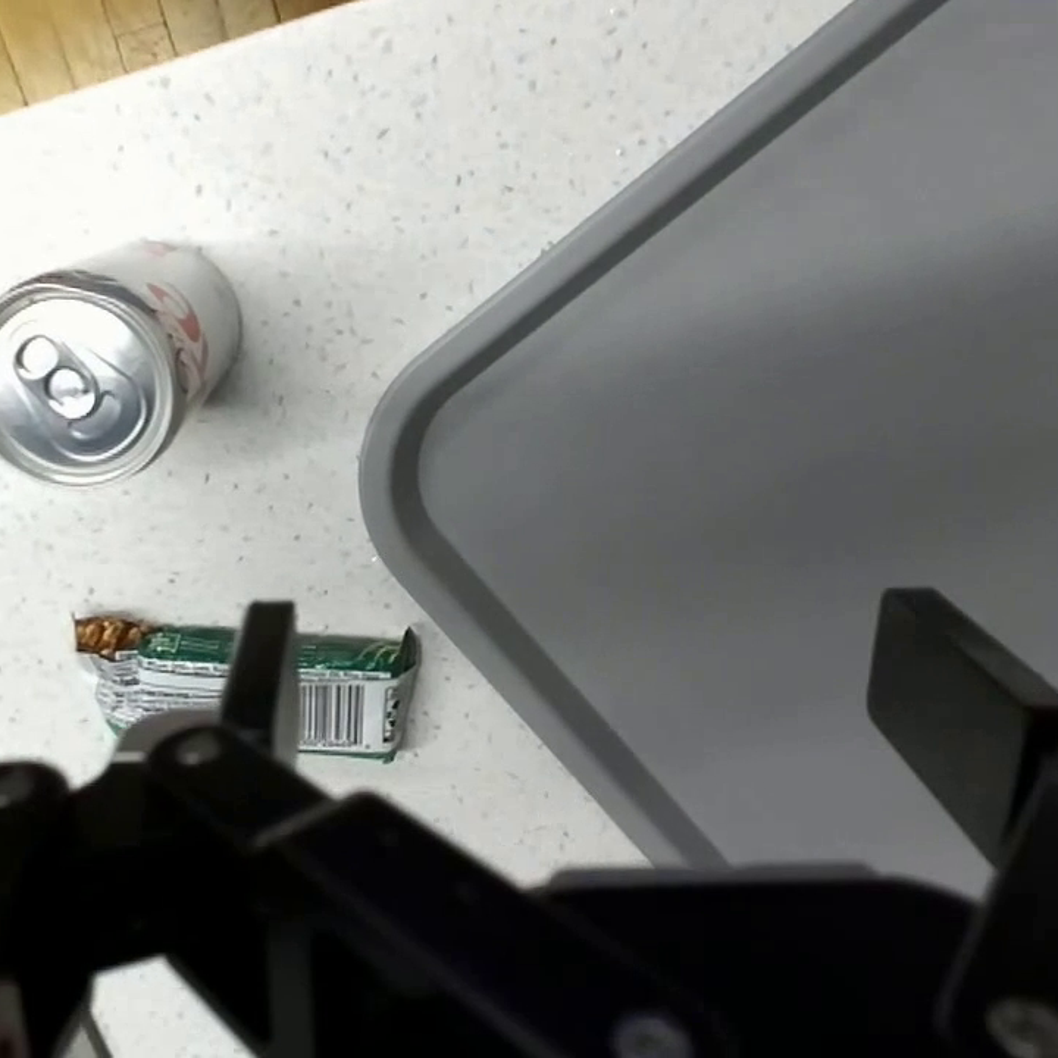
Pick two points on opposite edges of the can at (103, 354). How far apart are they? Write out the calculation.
Real span: about 5.4 cm
Edges: (72, 266), (143, 467)
Apparent span = sqrt((143 - 72)^2 + (467 - 266)^2) = 213 px
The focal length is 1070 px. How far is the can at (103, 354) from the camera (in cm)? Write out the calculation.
Depth = focal length * real span / apparent span = 1070 * 5.4 / 213 = 27.1 cm
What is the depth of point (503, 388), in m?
0.38
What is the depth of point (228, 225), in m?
0.36
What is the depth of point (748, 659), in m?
0.40
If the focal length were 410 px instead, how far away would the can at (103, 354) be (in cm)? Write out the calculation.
Depth = focal length * real span / apparent span = 410 * 5.4 / 213 = 10.4 cm
